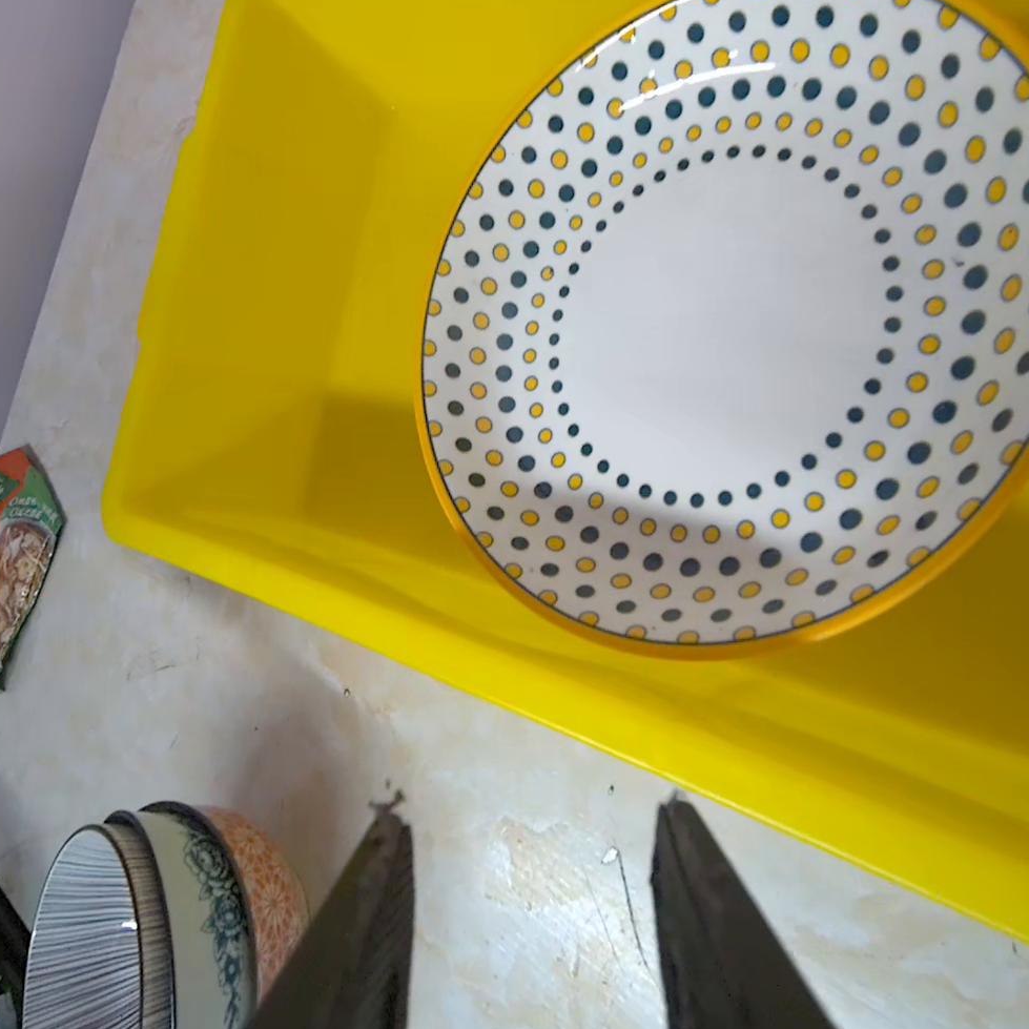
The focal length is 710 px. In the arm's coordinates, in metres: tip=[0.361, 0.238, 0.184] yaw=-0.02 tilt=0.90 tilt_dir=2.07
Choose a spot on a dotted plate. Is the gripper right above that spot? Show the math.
Dotted plate: at (764, 284)
Going straight down, the gripper lands at: (697, 770)
Error right in the image: about 0.012 m
Error up in the image: about 0.133 m
Image right, in the arm's axes = (cos(yaw), sin(yaw)) = (cos(-0.02), sin(-0.02)) = (1.000, -0.020)
Image up, in the arm's axes = (-sin(yaw), cos(yaw)) = (0.020, 1.000)
Move = error right * image right + error up * image up = 0.012 * (1.000, -0.020) + 0.133 * (0.020, 1.000) = (0.015, 0.133) m
Target = tip + move = (0.361, 0.238) + (0.015, 0.133) = (0.376, 0.371) m
Distance to move = sqrt(0.015^2 + 0.133^2) = 0.134 m
Lined up (within 0.02 m)? 0.134 >= 0.02, so no
